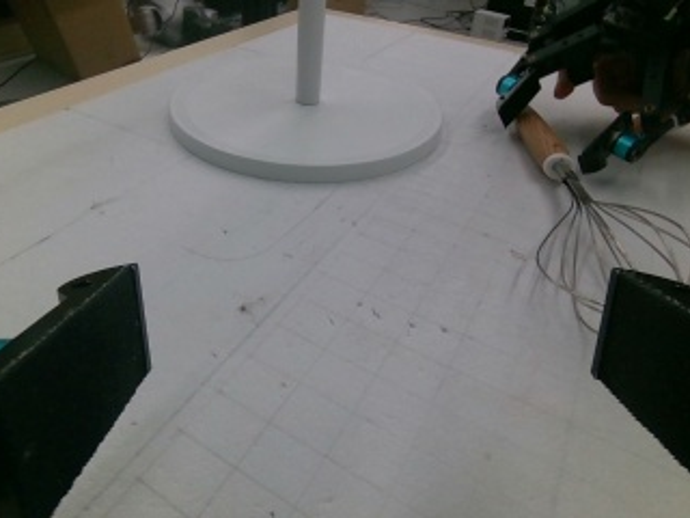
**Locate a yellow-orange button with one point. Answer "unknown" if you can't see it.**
unknown

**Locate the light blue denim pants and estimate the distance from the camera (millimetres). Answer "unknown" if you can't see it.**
unknown

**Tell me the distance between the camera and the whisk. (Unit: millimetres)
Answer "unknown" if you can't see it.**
272

